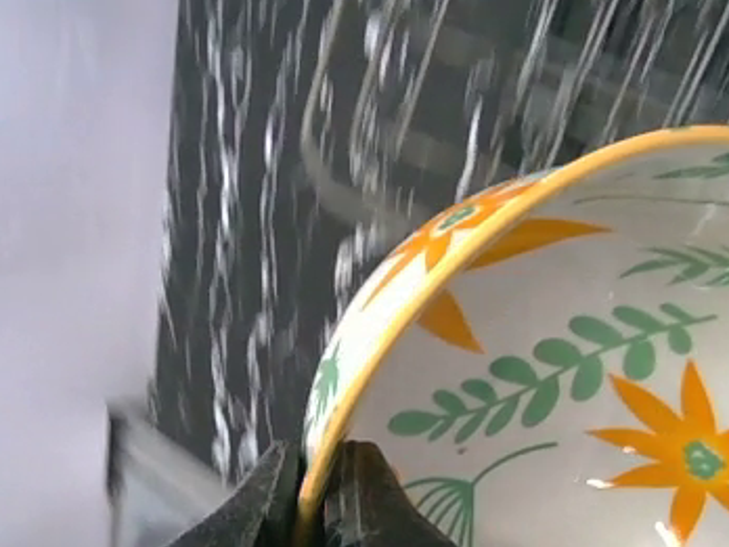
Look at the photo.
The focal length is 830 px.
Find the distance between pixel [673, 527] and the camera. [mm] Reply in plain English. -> Pixel [673, 527] sits 186 mm from the camera.
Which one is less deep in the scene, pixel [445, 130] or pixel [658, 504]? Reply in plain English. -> Between pixel [445, 130] and pixel [658, 504], the lens is nearest to pixel [658, 504].
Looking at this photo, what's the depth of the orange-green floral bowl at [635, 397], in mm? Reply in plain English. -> The z-distance from the camera to the orange-green floral bowl at [635, 397] is 190 mm.
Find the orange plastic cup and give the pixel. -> There isn't an orange plastic cup in this view.
